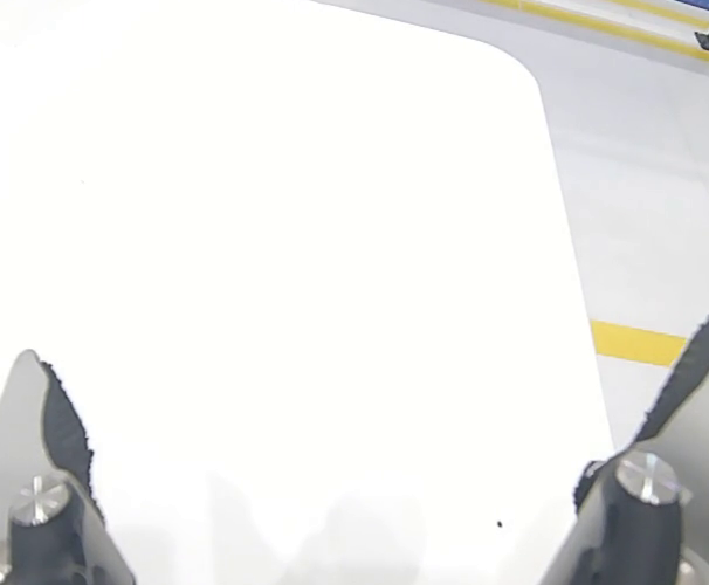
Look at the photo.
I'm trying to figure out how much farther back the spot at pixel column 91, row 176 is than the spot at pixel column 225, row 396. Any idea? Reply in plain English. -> How much farther the spot at pixel column 91, row 176 is than the spot at pixel column 225, row 396 from the camera: 2.2 inches.
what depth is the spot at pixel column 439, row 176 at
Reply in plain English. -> In this image, the depth of the spot at pixel column 439, row 176 is roughly 13.4 inches.
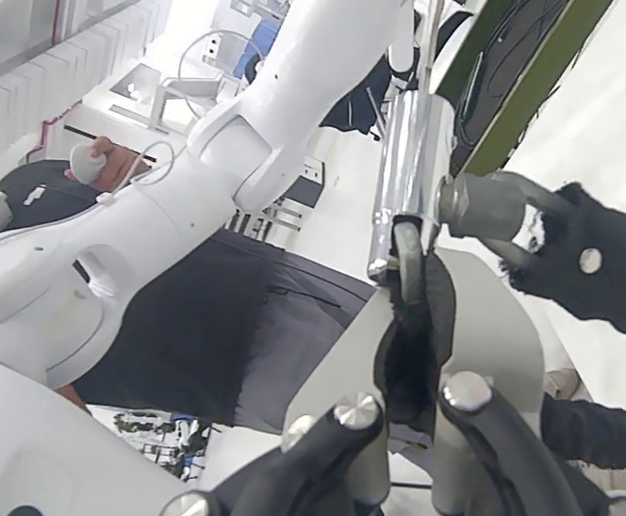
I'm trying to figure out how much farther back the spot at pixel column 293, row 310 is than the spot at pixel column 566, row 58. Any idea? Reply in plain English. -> How much farther the spot at pixel column 293, row 310 is than the spot at pixel column 566, row 58 from the camera: 11.1 inches.
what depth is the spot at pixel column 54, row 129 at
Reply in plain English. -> In this image, the depth of the spot at pixel column 54, row 129 is roughly 247.2 inches.
